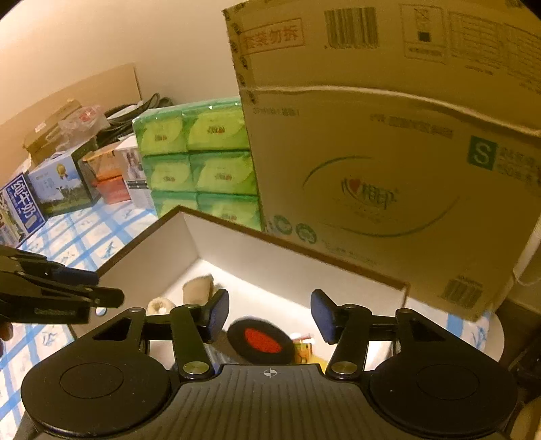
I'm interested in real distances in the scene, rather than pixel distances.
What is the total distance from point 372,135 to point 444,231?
0.134m

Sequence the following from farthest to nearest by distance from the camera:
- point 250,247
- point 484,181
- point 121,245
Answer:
1. point 121,245
2. point 250,247
3. point 484,181

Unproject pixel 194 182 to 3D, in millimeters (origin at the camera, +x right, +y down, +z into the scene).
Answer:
(-146, -100, 473)

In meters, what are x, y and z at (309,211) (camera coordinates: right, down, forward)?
(0.058, -0.033, 0.369)

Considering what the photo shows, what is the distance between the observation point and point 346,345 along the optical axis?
0.068 m

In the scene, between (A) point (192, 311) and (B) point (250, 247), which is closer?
(A) point (192, 311)

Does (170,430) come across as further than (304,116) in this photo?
No

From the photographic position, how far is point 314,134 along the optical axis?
0.928 feet

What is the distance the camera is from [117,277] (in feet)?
1.028

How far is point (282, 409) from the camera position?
1.74 inches

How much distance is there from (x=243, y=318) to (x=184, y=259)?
167 mm

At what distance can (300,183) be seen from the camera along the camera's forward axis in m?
0.349

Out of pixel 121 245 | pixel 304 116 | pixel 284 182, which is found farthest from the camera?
pixel 121 245

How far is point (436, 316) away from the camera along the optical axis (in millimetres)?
294

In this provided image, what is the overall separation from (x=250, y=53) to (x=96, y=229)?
59.5 cm

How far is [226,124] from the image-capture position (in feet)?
1.265

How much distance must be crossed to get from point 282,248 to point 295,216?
4.47 inches

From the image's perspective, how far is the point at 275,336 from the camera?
300mm

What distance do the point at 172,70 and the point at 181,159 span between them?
108.1 cm

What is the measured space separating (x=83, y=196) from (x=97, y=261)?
359 millimetres

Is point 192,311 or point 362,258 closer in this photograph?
point 192,311

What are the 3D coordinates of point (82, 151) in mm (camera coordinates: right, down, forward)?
(-618, -274, 636)

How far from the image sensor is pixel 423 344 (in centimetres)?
6.1
